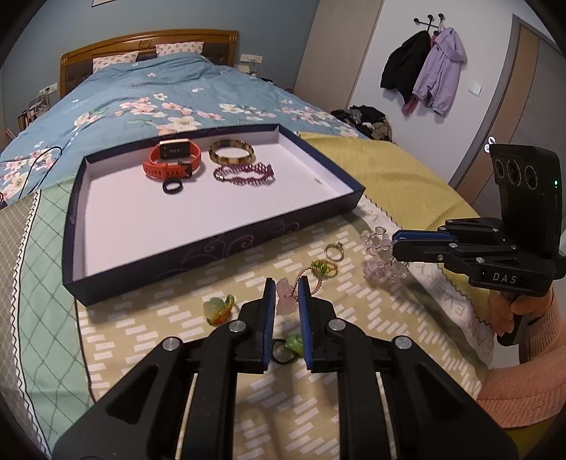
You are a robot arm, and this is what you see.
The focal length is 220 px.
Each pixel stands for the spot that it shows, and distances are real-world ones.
### how far is it point (x=368, y=70) to point (x=258, y=382)
I get 217 cm.

### How far does the camera sit from point (x=258, y=382)?
Maybe 11 cm.

### Find the distance between point (x=363, y=250) and the camera.
Point (x=363, y=250) sits about 21 cm away.

### Find the depth of point (x=145, y=333).
It's roughly 11 cm from the lens.

### Guess how far point (x=305, y=48) is from the lens.
The camera is 193 cm from point (x=305, y=48).

### i need the depth for point (x=313, y=137)
Around 37 cm.

